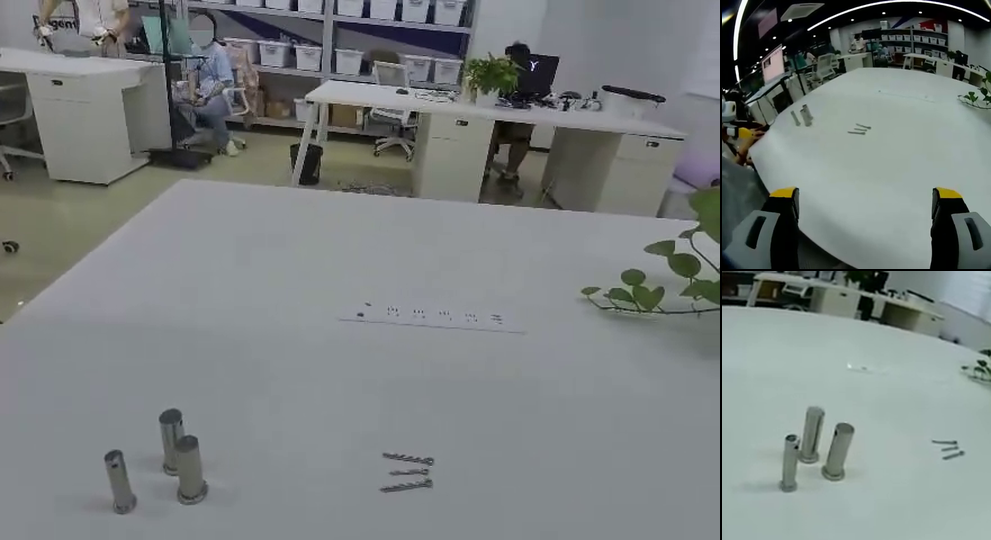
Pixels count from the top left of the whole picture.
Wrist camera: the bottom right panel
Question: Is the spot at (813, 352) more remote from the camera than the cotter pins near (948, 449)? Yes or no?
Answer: Yes

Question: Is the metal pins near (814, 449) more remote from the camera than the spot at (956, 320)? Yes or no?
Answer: No

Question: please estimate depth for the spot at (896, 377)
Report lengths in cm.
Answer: Around 62.2 cm

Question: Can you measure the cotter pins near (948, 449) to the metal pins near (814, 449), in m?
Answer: Around 0.222 m

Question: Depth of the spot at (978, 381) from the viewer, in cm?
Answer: Around 84.0 cm

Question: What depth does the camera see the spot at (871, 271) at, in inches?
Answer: Around 126.1 in

